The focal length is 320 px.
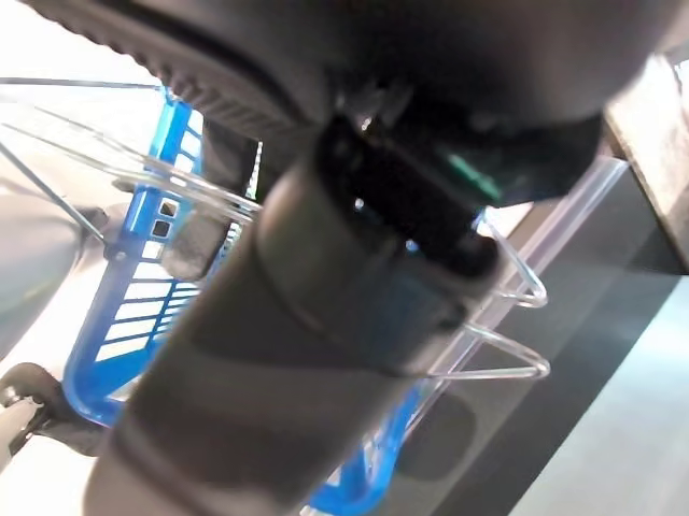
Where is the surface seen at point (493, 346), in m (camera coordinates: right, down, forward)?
(0.218, 0.102, 0.474)

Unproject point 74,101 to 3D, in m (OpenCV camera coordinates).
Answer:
(-0.345, -0.226, 0.411)

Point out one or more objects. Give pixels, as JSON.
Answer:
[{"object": "basket", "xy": [130, 312]}]

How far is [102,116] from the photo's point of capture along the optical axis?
0.423 meters

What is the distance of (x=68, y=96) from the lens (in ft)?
1.336

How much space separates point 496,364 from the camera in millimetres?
478

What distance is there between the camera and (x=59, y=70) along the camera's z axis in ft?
1.309

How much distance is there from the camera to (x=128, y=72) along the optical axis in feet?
1.381

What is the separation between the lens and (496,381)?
1.579 ft

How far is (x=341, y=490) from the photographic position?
24.0cm

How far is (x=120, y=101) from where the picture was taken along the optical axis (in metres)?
0.425
